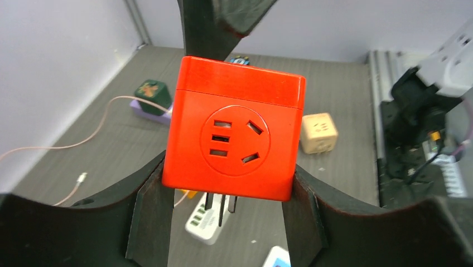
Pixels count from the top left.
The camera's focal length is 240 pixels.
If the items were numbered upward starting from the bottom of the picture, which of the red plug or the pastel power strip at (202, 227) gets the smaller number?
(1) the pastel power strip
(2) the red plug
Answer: 1
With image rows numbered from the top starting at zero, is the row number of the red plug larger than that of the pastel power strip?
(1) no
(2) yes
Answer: 1
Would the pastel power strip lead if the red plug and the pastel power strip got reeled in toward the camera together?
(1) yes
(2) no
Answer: 2
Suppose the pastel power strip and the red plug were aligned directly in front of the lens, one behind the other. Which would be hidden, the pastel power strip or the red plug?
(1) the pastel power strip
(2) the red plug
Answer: 1
